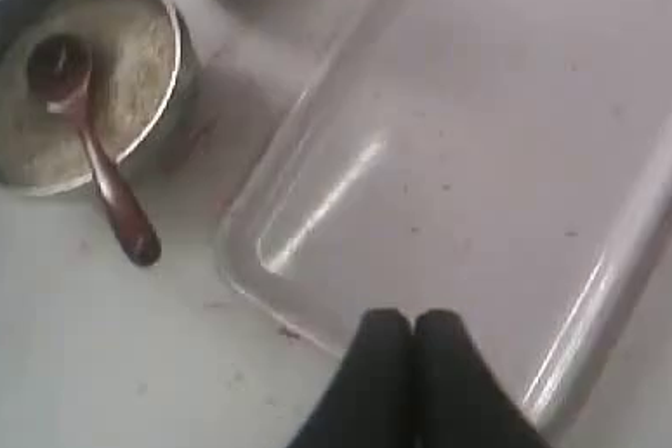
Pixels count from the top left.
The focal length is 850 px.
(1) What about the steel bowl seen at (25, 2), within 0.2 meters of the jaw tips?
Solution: no
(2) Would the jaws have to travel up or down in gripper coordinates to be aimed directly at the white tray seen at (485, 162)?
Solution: down
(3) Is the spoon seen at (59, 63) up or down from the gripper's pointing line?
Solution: down
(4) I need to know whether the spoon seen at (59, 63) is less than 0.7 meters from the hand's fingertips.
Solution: yes
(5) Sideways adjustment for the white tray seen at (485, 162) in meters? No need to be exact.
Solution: right by 0.05 meters
